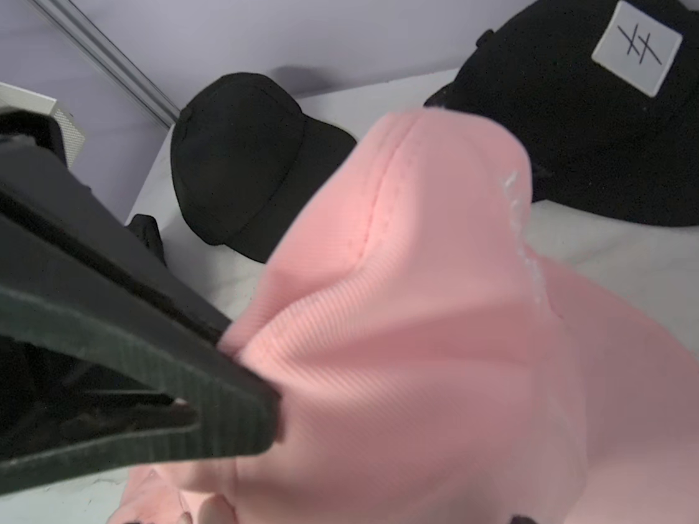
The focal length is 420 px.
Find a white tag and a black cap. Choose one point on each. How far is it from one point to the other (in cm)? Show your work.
White tag: at (637, 46), depth ≈ 28.4 cm
Black cap: at (255, 155), depth ≈ 46.2 cm
Offset across the image ≈ 28.7 cm
Depth offset = 46.2 − 28.4 = 17.8 cm
Total distance = √(offset across the image² + depth offset²) = √(28.7² + 17.8²) = 33.8 cm
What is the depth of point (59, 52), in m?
0.64
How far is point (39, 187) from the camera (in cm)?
9.3
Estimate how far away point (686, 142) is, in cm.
27.6
